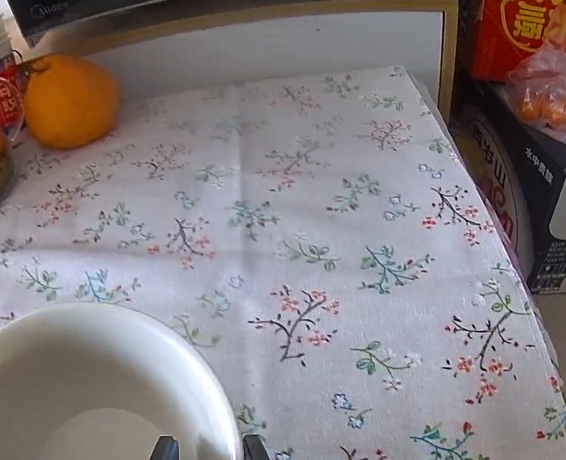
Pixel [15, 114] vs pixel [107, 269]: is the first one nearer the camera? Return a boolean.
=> False
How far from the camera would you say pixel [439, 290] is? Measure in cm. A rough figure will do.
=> Approximately 30 centimeters.
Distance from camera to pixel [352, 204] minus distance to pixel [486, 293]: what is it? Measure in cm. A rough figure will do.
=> Roughly 8 centimeters farther from the camera.
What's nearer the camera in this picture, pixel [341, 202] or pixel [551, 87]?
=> Pixel [341, 202].
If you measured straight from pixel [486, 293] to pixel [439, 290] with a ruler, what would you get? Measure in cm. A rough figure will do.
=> My estimate is 3 centimeters.
